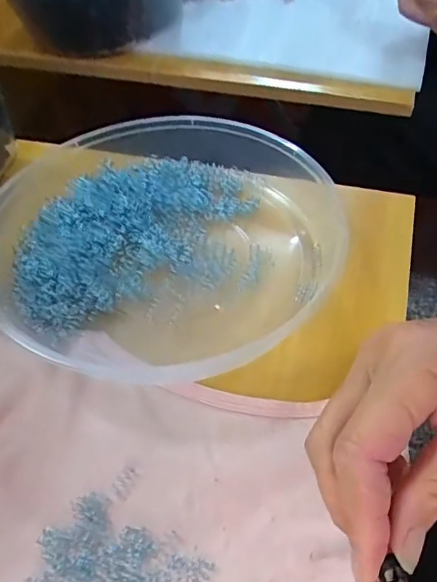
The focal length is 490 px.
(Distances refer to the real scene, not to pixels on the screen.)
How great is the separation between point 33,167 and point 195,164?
0.452 feet

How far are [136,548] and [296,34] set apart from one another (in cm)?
64.9

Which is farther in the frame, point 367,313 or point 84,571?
point 367,313

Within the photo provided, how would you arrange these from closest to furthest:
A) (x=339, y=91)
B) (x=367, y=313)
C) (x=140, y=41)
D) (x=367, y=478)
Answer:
(x=367, y=478) < (x=367, y=313) < (x=339, y=91) < (x=140, y=41)

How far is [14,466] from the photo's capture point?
28.1 centimetres

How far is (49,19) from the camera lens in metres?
0.593

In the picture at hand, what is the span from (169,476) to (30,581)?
82mm

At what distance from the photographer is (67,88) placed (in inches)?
25.77

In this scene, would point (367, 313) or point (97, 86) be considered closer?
point (367, 313)

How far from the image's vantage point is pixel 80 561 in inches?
9.62

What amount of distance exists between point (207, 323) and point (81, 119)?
1.496 feet

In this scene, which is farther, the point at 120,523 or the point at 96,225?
the point at 96,225

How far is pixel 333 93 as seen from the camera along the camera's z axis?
58.1cm

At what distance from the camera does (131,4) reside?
600 millimetres

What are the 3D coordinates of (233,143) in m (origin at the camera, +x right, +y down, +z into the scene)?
(0.015, -0.115, 0.413)

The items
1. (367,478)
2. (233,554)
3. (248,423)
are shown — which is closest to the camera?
(367,478)

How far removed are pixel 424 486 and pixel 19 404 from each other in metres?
0.236

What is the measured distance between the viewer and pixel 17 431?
29.3 centimetres

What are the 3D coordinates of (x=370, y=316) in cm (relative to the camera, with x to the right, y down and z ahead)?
(11.8, 2.0, 36.8)

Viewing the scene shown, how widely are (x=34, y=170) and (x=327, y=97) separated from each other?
31.7 centimetres

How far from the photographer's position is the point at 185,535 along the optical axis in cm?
24.8

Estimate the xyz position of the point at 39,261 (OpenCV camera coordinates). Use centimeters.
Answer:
(-11.5, -1.7, 35.2)

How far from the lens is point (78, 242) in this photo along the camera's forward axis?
360 millimetres
